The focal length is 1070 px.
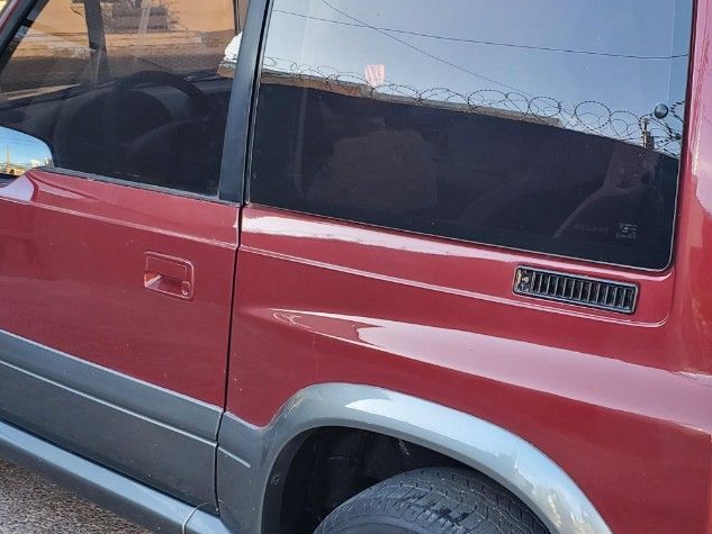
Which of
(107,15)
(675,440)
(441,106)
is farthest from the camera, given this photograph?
(107,15)

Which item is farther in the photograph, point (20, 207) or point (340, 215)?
point (20, 207)

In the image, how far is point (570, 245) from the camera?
1838 mm

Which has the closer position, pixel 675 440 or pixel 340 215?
pixel 675 440

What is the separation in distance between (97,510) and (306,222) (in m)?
1.77

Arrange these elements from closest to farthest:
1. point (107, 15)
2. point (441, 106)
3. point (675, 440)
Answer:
point (675, 440), point (441, 106), point (107, 15)

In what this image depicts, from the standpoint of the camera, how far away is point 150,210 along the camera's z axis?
2.52 m

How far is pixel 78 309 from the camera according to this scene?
8.97 feet

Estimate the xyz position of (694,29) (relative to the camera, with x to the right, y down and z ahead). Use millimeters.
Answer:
(547, -383, 1729)

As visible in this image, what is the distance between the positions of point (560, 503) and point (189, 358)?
1020 millimetres

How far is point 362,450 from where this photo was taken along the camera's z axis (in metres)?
2.38

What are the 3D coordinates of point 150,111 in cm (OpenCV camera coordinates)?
(-49, -37, 265)

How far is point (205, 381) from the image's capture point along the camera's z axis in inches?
96.6

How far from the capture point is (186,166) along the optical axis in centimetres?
249

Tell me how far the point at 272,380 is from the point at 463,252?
1.84 feet

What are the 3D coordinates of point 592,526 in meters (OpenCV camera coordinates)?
(0.40, 0.44, 1.77)

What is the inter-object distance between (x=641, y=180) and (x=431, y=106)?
0.47 m

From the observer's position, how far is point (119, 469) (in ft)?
9.23

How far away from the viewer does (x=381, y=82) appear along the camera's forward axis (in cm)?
215

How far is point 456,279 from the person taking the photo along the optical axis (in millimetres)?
1962

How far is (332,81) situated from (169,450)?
99 centimetres

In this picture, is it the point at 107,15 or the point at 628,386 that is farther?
the point at 107,15

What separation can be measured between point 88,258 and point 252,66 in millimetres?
660
